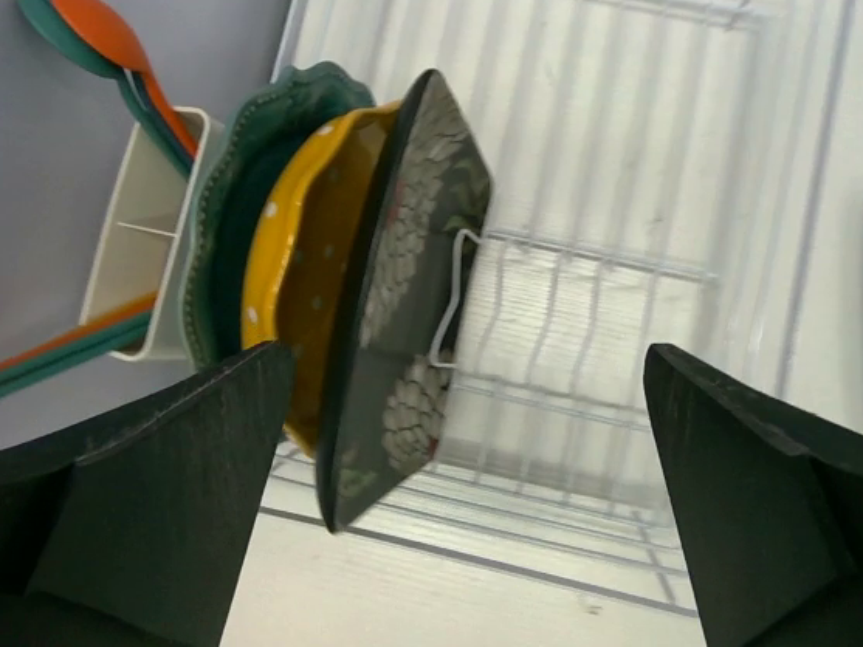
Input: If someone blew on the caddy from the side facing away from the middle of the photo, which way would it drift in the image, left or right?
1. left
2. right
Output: 2
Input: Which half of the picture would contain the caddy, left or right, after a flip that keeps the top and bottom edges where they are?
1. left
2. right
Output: 2
